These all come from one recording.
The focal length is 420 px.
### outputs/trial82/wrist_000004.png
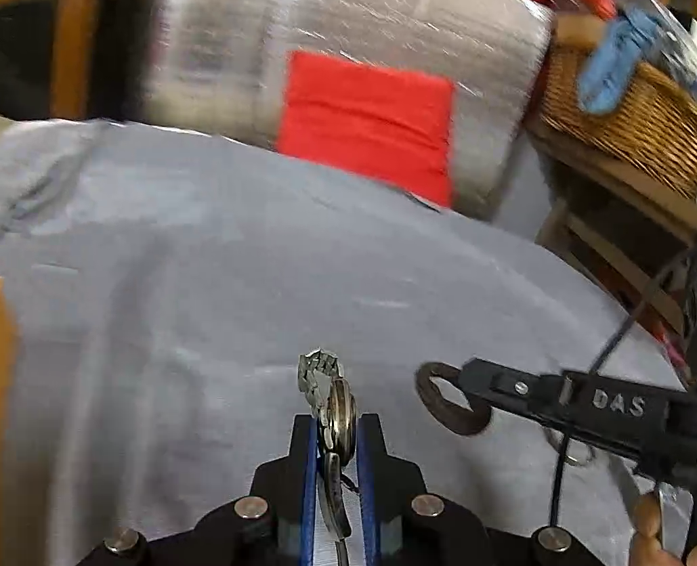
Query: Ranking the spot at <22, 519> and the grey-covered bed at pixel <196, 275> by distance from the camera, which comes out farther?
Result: grey-covered bed at pixel <196, 275>
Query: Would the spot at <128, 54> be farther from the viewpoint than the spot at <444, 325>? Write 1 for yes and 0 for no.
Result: 1
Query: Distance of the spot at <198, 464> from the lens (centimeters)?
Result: 24.4
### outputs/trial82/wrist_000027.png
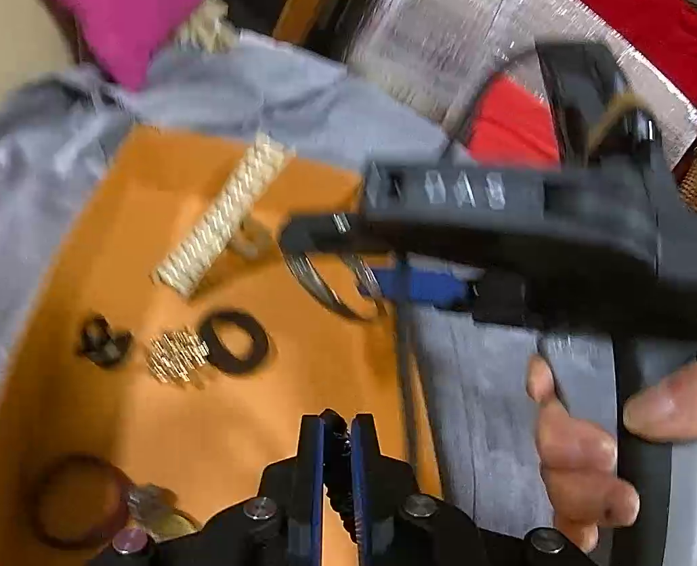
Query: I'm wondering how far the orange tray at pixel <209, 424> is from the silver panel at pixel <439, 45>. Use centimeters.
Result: 108.5
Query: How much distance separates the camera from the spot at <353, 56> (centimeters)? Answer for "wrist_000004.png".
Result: 91.7
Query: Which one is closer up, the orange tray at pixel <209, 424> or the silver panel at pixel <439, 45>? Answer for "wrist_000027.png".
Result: orange tray
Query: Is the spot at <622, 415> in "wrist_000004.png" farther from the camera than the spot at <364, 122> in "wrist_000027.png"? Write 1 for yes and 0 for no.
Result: 0
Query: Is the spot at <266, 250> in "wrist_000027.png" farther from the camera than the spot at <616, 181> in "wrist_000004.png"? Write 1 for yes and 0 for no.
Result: 0
